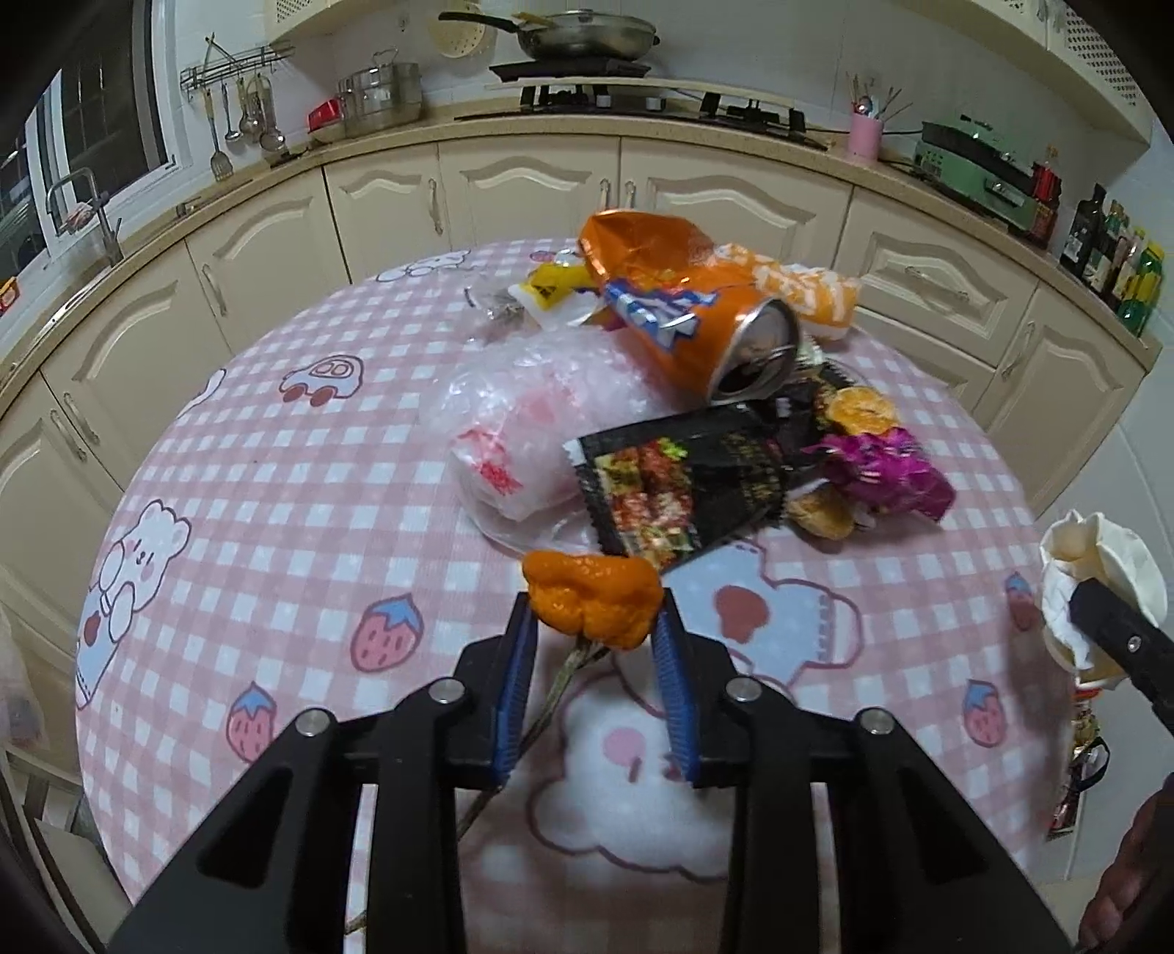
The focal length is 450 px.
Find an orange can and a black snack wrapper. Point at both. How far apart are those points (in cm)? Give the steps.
Orange can: at (723, 339), depth ≈ 14.5 cm
Black snack wrapper: at (670, 488), depth ≈ 15.6 cm
Offset in the image plane ≈ 5.4 cm
Depth offset = 15.6 - 14.5 = 1.1 cm
Straight-line distance = √(offset in the image plane² + depth offset²) = √(5.4² + 1.1²) = 5.5 cm
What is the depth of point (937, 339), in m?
0.631
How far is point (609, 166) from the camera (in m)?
0.657
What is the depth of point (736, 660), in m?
0.136
